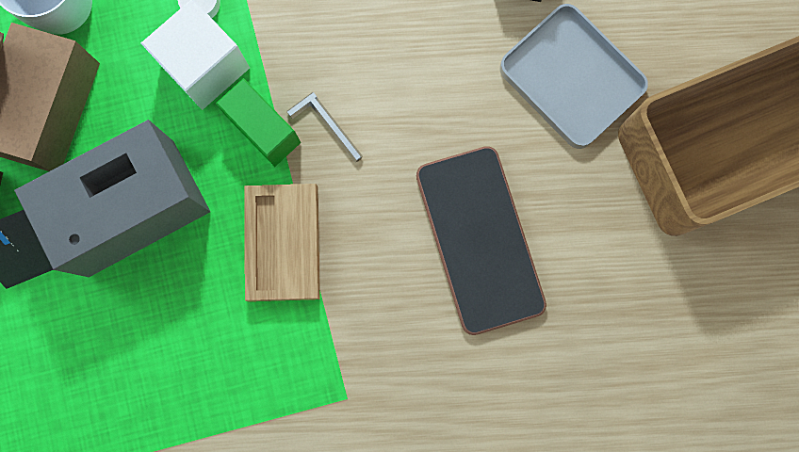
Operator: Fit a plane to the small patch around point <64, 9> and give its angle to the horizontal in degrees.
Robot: 89 deg
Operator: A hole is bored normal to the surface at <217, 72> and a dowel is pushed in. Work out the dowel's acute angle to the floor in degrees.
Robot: 0 deg
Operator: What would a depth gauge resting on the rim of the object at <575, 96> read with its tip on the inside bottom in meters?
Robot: 0.009 m
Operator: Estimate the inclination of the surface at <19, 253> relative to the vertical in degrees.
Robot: 39 deg
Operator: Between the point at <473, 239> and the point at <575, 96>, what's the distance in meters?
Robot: 0.146 m
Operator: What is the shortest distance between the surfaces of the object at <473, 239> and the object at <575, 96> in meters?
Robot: 0.049 m
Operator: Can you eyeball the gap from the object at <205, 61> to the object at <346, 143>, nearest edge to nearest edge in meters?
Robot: 0.049 m
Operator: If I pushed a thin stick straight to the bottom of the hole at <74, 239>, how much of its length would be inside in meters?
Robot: 0.004 m
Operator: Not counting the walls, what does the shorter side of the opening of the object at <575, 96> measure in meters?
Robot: 0.077 m
